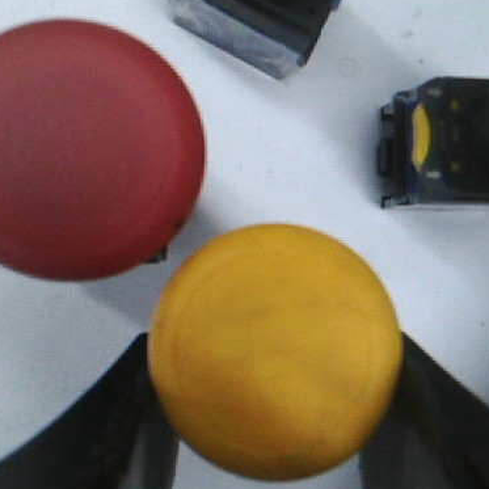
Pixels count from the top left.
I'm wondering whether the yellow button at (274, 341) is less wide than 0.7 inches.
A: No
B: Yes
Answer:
A
